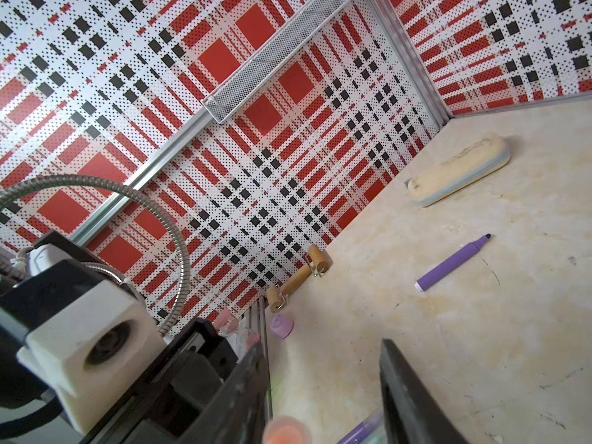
Input: does the gripper need to shift left to line up with the purple pen at (471, 248)
A) No B) Yes
Output: A
